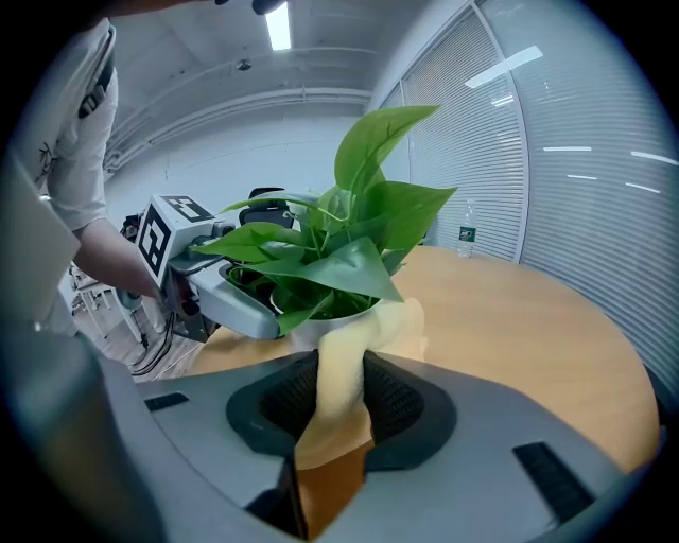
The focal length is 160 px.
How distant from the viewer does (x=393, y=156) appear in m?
1.643

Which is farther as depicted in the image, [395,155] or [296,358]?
[395,155]

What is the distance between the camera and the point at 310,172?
2.304 metres

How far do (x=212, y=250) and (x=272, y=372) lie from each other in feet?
0.370

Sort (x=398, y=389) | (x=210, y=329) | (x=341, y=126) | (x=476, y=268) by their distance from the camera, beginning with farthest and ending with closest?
1. (x=341, y=126)
2. (x=476, y=268)
3. (x=210, y=329)
4. (x=398, y=389)

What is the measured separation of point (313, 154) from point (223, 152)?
66.28 inches

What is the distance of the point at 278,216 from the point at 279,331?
144.6 centimetres

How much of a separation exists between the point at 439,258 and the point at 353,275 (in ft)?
2.002

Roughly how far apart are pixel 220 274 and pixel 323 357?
0.119 metres

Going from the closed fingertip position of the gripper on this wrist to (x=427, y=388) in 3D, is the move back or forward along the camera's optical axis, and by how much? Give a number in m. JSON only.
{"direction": "back", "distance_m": 0.050}

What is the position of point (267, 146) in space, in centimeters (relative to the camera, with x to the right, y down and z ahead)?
(-123.1, -206.6, 211.4)

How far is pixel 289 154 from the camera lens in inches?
85.72

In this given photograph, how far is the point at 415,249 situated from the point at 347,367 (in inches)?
28.76

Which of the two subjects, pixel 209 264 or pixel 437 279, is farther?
pixel 437 279

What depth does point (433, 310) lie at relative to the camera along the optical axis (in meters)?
0.264

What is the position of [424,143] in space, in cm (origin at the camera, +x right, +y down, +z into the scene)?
(71.8, -112.1, 109.0)

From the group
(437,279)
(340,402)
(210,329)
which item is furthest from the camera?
(437,279)

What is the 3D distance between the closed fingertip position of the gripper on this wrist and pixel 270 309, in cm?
5.5

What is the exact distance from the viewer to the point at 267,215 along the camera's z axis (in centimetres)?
126.9

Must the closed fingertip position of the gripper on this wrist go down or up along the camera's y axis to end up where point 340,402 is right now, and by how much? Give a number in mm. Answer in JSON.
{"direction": "down", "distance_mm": 34}

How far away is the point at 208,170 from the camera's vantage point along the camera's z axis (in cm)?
213.5

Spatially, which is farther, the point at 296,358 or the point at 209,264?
the point at 209,264

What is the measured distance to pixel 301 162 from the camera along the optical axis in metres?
2.238

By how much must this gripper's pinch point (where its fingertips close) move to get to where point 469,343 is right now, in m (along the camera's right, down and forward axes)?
(0.183, 0.046, 0.072)

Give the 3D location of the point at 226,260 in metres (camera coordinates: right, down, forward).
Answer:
(-0.128, -0.013, 0.155)

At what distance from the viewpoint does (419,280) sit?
389 millimetres

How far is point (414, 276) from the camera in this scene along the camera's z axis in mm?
419
